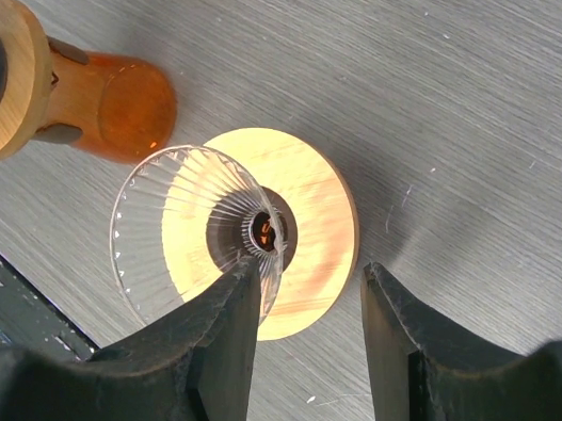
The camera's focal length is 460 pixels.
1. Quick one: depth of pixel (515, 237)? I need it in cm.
29.1
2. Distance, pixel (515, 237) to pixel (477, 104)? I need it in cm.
9.2
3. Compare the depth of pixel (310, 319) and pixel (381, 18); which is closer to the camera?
pixel (310, 319)
